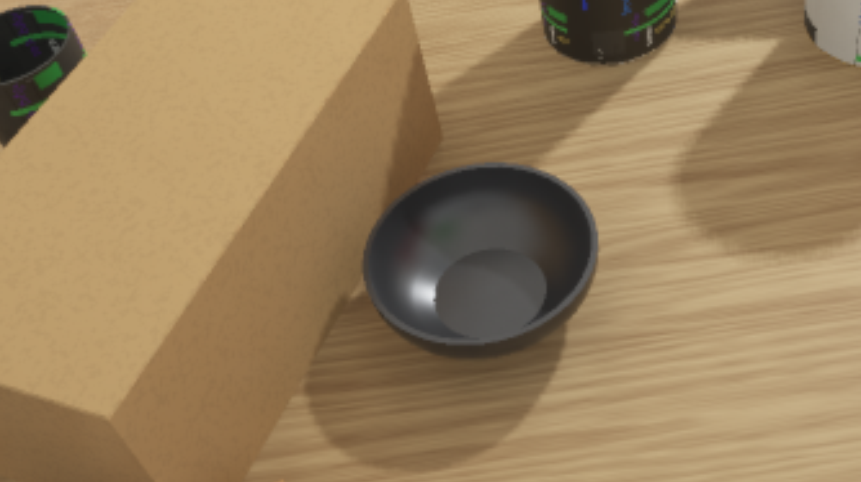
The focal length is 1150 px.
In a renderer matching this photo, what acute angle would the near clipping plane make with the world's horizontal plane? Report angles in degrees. 43
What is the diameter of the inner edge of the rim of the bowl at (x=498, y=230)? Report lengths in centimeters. 8.9
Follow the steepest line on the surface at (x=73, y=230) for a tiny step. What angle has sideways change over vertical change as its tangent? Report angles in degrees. 90
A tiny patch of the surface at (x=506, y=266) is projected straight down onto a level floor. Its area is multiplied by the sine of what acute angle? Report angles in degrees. 90
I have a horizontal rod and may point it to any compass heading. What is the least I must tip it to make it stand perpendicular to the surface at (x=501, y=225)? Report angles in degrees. 55
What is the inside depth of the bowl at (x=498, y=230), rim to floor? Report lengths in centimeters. 2.8
